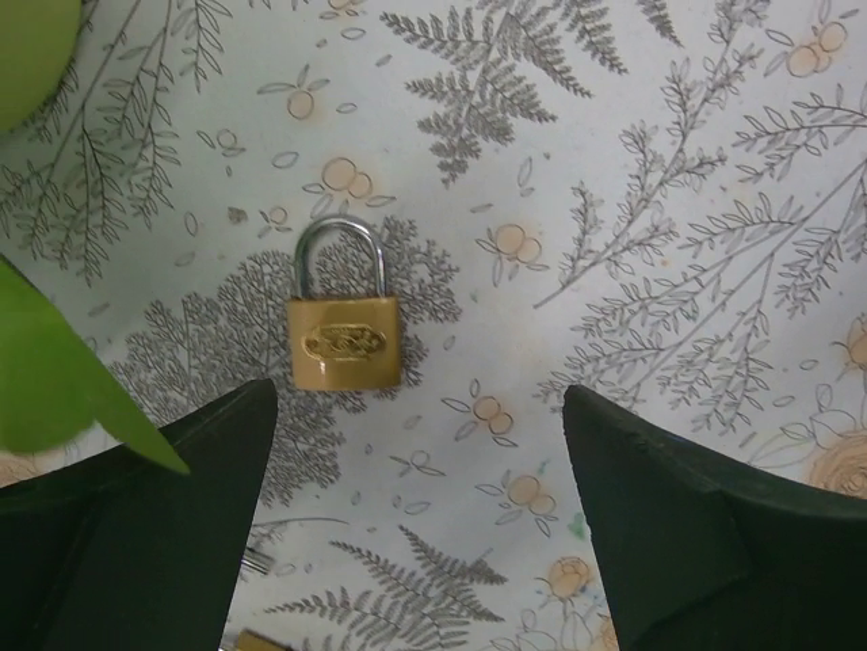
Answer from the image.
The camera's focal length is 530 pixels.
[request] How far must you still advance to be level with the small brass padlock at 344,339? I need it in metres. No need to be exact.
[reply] 0.03 m
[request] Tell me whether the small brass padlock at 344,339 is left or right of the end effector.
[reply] Left
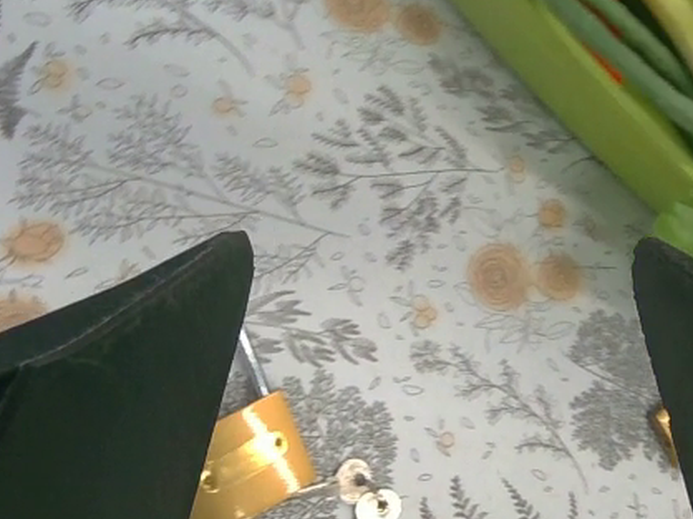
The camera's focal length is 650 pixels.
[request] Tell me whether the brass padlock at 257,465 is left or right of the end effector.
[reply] Left
